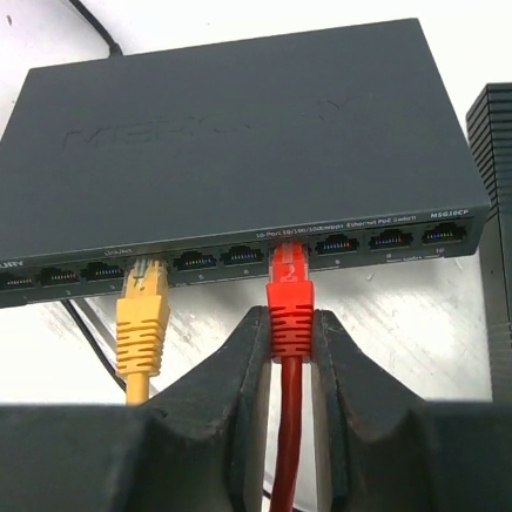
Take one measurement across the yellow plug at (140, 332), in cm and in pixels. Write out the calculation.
True size ≈ 1.3 cm
Endpoints: (116, 332), (164, 332)
Size in the image = 164 − 116 = 48 px
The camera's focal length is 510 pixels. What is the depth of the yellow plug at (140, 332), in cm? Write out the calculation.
Depth = focal length × true size ÷ size in the image = 510 × 1.3 ÷ 48 = 13.8 cm
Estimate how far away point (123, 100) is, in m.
0.18
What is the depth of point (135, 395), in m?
0.14
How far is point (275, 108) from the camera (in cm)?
17.3
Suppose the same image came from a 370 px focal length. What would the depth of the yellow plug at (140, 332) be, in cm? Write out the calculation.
Depth = focal length × true size ÷ size in the image = 370 × 1.3 ÷ 48 = 10.0 cm
